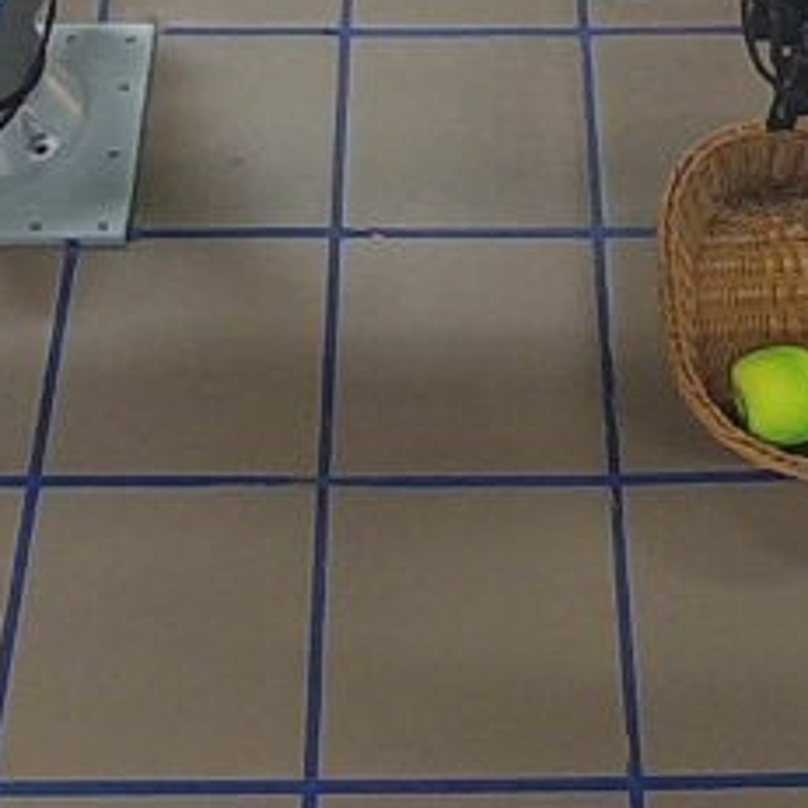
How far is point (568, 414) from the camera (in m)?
1.093
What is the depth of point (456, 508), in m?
1.051
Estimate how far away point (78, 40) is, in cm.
127.6
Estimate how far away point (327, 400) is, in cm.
110.0
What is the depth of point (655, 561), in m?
1.028
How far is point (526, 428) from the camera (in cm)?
108.7
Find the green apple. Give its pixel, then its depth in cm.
(781, 393), 100.0 cm
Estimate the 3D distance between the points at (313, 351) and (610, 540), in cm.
30.2
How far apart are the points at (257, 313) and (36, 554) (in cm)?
27.3
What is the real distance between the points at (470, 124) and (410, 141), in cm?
6.2
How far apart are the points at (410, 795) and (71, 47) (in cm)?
77.4
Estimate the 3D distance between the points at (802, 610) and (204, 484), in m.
0.490
